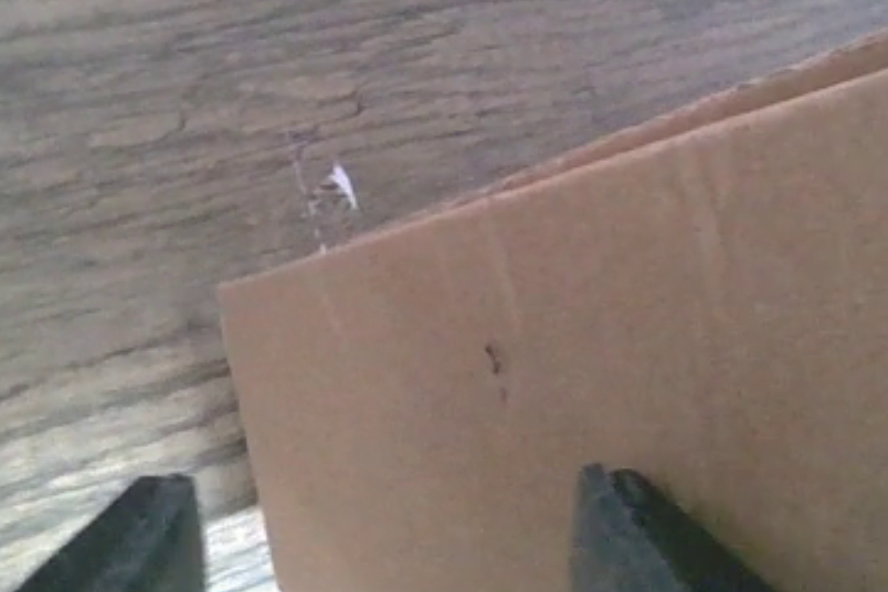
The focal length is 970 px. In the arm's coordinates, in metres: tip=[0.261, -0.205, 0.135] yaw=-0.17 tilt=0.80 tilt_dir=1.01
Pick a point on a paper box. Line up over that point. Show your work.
Paper box: pixel (849, 299)
Spot straight below the gripper: (179, 499)
Gap right in the image ~ 0.022 m
Gap up in the image ~ 0.017 m
Image right, in the arm's axes = (cos(yaw), sin(yaw)) = (cos(-0.17), sin(-0.17)) = (0.986, -0.169)
Image up, in the arm's axes = (-sin(yaw), cos(yaw)) = (0.169, 0.986)
Move = gap right * image right + gap up * image up = 0.022 * (0.986, -0.169) + 0.017 * (0.169, 0.986) = (0.025, 0.013) m
Goal = tip + move = (0.261, -0.205) + (0.025, 0.013) = (0.286, -0.192) m
Distance to move = sqrt(0.025**2 + 0.013**2) = 0.028 m
Lined up before the move (within 0.02 m)? 0.028 >= 0.02, so no
